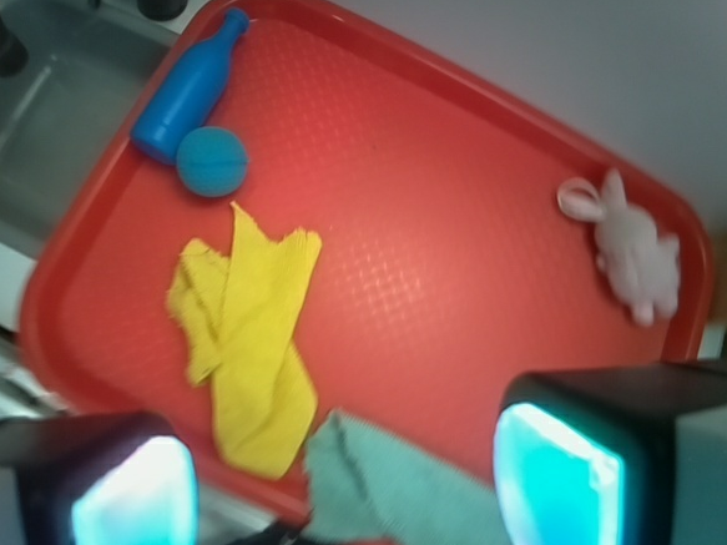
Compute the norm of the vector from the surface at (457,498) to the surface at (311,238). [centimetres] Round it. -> about 18 centimetres
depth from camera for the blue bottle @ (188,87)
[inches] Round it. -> about 9 inches
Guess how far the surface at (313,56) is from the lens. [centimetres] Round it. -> about 27 centimetres
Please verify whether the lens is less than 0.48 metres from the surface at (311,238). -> yes
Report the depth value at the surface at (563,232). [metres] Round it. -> about 0.28 metres
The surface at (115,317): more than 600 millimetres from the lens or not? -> no
